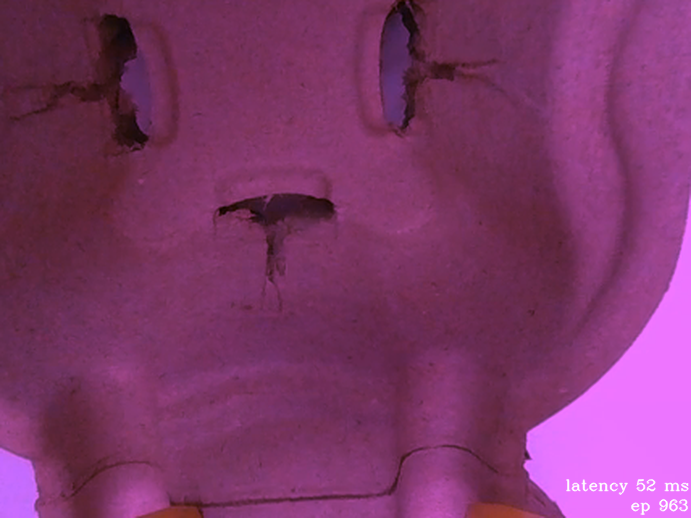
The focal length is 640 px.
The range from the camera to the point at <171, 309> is 4.2 inches.
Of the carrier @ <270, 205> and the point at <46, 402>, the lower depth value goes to the point at <46, 402>.
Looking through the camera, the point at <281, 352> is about 4.1 inches away.
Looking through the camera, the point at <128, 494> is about 3.7 inches away.
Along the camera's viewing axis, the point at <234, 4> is 4.2 inches out.
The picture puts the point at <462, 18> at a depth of 4.1 inches.
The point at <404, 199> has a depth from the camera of 4.6 inches.
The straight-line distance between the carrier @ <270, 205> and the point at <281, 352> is 1.1 inches.
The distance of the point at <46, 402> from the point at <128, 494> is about 0.8 inches.
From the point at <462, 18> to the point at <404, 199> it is 1.2 inches.
